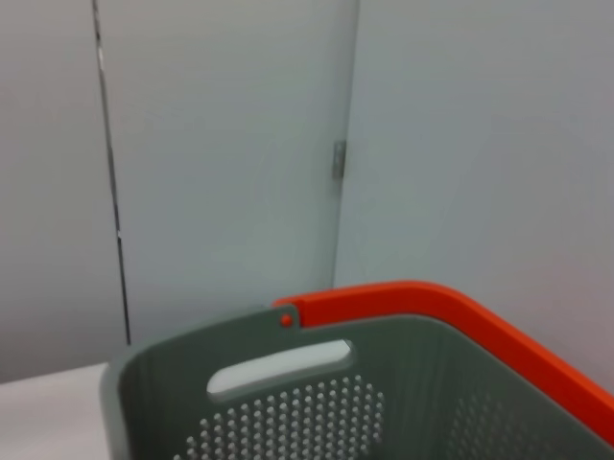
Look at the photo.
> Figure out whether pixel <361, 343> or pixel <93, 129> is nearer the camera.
Pixel <361, 343>.
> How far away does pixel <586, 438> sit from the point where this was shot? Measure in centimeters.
34.7 centimetres.
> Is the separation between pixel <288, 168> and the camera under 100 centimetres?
Yes.
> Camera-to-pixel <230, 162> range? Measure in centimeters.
67.2 centimetres.
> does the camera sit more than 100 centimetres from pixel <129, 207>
No.
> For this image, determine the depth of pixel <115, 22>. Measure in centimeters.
58.5 centimetres.
